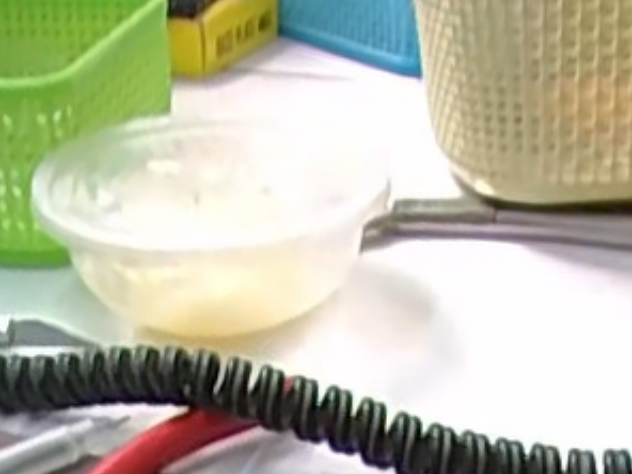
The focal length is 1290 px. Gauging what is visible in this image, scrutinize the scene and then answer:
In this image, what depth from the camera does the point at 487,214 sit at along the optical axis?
432mm

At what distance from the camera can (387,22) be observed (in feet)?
1.932

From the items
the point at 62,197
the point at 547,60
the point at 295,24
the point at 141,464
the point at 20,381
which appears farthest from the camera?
the point at 295,24

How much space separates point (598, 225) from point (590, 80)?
49mm

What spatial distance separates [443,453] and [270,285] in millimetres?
79

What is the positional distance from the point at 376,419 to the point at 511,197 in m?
0.140

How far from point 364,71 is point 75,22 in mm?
151

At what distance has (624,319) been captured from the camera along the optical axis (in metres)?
0.391

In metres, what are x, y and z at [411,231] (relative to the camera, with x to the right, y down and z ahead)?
(0.031, -0.002, 0.434)

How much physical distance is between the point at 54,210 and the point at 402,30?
26.4cm

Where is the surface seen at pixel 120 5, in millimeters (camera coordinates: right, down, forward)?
(-76, -90, 494)

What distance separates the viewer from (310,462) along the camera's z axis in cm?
31.2

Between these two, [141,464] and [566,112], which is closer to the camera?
[141,464]

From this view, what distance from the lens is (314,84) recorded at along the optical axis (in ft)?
1.958

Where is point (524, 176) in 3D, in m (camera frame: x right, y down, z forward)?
(0.066, -0.020, 0.419)

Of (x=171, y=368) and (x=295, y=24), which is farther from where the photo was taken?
(x=295, y=24)

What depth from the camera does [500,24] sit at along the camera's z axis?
40.4 centimetres

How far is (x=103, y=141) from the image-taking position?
1.313 ft

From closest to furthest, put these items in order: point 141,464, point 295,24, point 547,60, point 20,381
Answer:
point 141,464 → point 20,381 → point 547,60 → point 295,24

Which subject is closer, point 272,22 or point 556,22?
point 556,22

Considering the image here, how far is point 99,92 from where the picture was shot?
415 mm

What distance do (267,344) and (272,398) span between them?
6.9 cm

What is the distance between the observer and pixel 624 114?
0.410m
